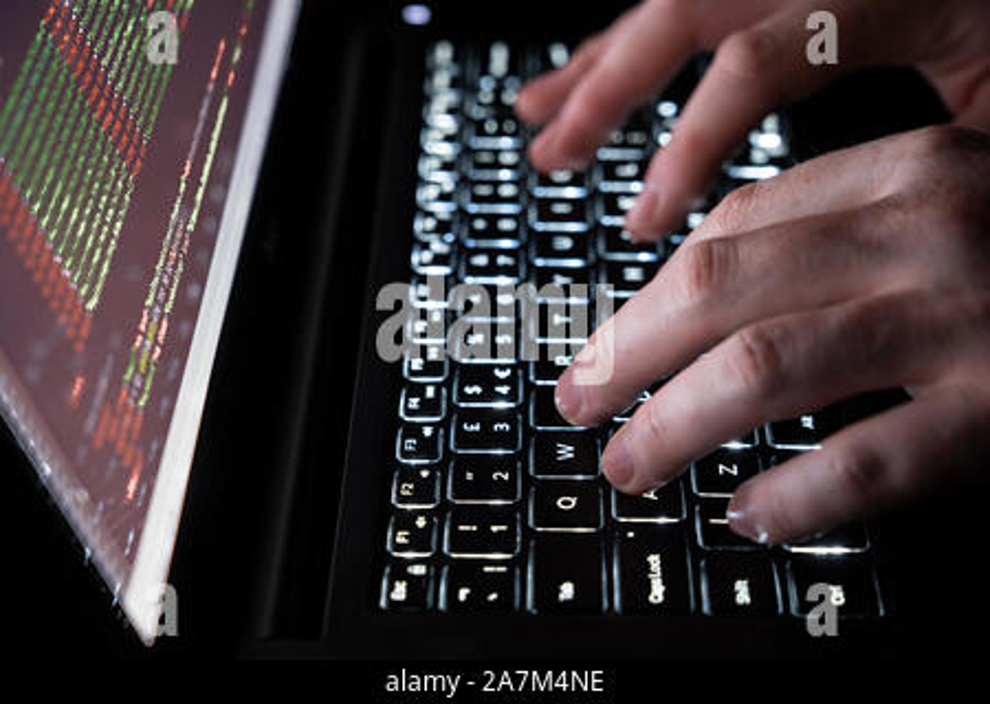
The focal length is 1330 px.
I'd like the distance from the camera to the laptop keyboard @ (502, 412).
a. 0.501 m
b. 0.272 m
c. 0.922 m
a.
